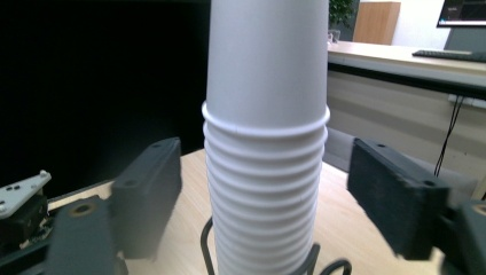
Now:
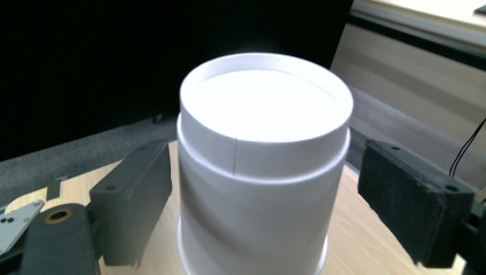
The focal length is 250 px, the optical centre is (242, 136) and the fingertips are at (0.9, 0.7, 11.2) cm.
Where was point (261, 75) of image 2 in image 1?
out of view
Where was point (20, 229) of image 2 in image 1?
[26, 194]
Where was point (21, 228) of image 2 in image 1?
[27, 193]
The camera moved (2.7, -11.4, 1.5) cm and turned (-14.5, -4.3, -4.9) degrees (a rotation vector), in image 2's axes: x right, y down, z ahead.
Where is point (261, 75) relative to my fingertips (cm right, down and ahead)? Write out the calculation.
Same point in image 1: out of view, so can't triangulate
Estimated depth: about 12.0 cm
Right of the camera = (x - centre x) * depth / focal length = (261 - 242) * 12.0 / 250 = 0.9 cm
Down from the camera = (y - centre y) * depth / focal length = (75 - 136) * 12.0 / 250 = -2.9 cm
From the fingertips = (right, down, depth) - fingertips = (0.9, -2.9, 12.0) - (0.9, 0.7, 11.2) = (0.0, -3.6, 0.8) cm
Between the fingers? no
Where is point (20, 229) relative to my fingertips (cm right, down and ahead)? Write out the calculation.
Same point in image 1: (26, 194)
Lens distortion: small
With the camera's turn undone = (26, 194) rotated by (14.5, 4.3, 4.9) degrees = (59, 112)
Parallax in y = 112 - 229 = -117 px
Pixels from centre = 112 - 136 = -24 px
Depth = (focal length * move down - pixels from centre * move ahead) / parallax = (250 * (-11.4) - (-24) * 1.5) / (-117) = (-2850 - (-36)) / (-117) = -2814 / (-117) = 24.1 cm
Right of the camera: about -21.7 cm
Down from the camera: about 9.0 cm
From the fingertips = (right, down, depth) - fingertips = (-21.7, 9.0, 24.1) - (0.9, 0.7, 11.2) = (-22.6, 8.3, 12.9) cm
Between the fingers? no
